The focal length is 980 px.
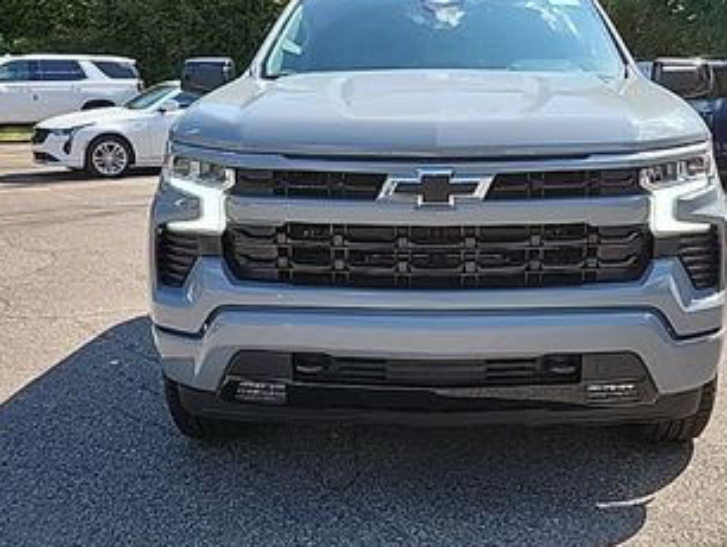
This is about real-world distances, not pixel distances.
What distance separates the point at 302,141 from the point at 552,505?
4.99 feet

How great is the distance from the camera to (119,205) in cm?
1122

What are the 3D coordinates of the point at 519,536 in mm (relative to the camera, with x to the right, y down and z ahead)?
(510, 851, 3238)

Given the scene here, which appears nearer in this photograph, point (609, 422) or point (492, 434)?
point (609, 422)

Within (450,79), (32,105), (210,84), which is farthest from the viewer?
(32,105)

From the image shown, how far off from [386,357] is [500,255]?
1.64ft

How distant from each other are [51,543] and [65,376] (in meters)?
1.81

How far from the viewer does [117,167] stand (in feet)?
46.3

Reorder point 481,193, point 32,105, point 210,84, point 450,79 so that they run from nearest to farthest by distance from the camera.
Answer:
1. point 481,193
2. point 450,79
3. point 210,84
4. point 32,105

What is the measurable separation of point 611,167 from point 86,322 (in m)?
3.84

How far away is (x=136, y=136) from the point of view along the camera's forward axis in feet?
46.3

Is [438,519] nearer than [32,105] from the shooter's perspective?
Yes

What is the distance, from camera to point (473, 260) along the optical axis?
10.6 ft

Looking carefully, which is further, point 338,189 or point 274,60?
point 274,60

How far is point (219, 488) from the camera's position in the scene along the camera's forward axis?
365cm

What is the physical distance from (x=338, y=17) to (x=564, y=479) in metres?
2.48

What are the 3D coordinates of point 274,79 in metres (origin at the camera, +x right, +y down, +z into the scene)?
(-0.39, -0.87, 4.38)

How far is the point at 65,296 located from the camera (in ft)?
22.1

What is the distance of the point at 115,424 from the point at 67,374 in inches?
33.2

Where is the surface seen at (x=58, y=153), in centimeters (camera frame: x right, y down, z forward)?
(-422, -168, 1391)

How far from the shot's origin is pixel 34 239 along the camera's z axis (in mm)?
8983

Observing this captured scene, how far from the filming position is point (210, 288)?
3.35 metres

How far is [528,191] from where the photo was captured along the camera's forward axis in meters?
3.19
